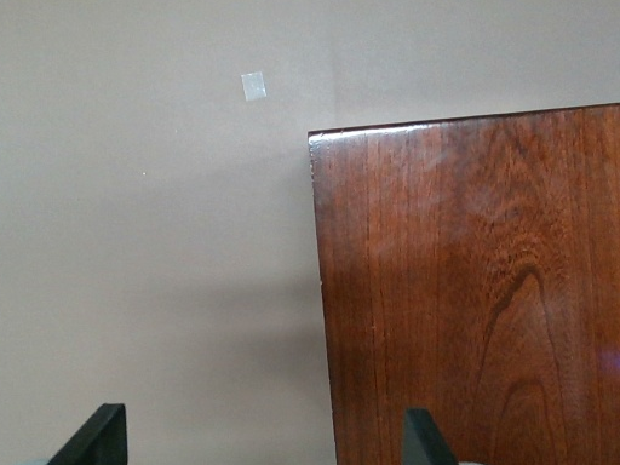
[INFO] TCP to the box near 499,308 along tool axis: 19.0 centimeters
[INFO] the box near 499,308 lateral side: right
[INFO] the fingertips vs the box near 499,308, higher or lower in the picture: lower
